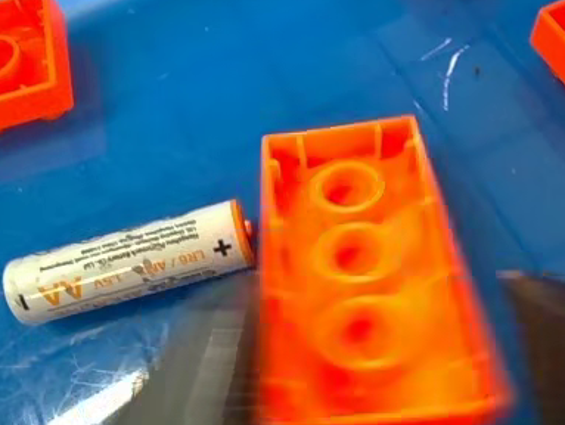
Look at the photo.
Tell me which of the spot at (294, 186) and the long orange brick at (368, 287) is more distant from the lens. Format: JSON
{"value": "spot at (294, 186)"}
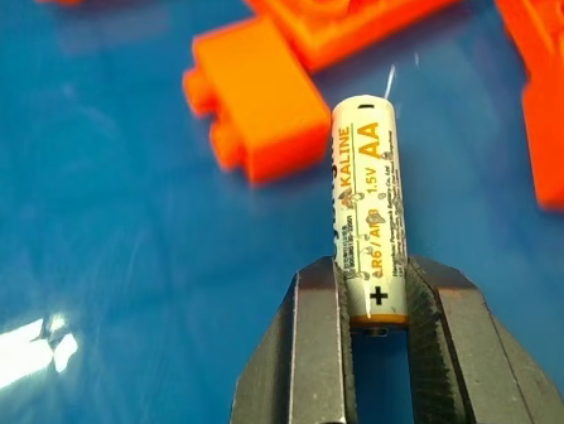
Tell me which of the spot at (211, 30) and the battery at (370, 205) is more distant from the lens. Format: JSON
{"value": "spot at (211, 30)"}
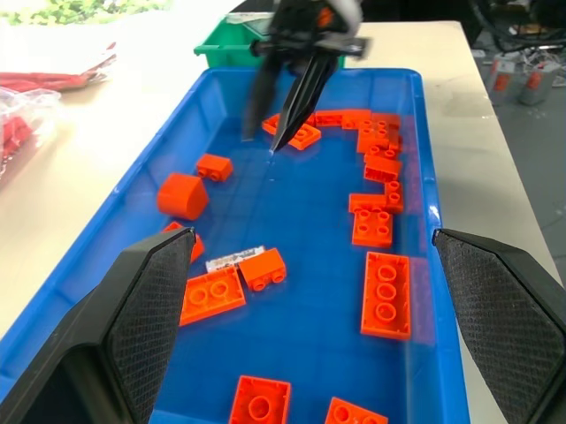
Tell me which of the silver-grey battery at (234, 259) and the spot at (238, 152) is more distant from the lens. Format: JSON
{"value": "spot at (238, 152)"}
